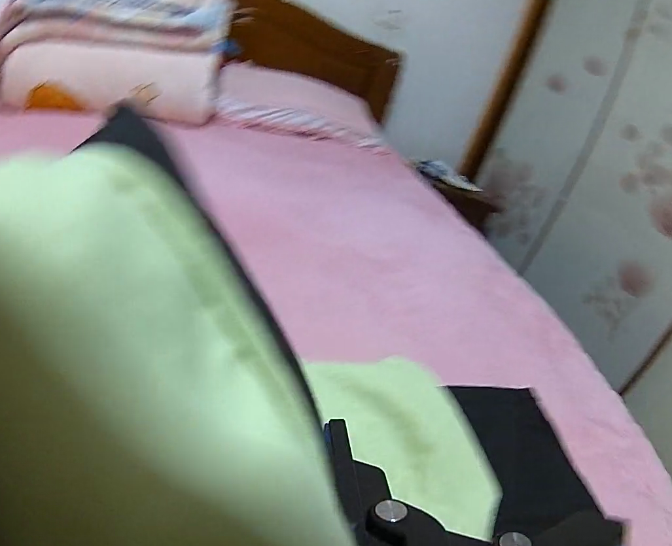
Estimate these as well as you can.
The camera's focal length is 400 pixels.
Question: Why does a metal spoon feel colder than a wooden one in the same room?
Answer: Metal conducts heat away from your hand faster than wood does.

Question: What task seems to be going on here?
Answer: Handling or folding a garment

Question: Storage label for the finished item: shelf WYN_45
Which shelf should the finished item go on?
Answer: The finished item should go on shelf WYN_45.

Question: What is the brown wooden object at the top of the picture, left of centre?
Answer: A headboard

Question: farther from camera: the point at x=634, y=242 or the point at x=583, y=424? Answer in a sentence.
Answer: It's the point at x=634, y=242.

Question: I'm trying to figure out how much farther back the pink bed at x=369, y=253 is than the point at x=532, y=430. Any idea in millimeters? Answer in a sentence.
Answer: It's 292 mm farther away.

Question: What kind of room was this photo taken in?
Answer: It was taken in a bedroom.

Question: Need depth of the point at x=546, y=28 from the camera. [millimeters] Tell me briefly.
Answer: Roughly 1565 mm from the viewpoint.

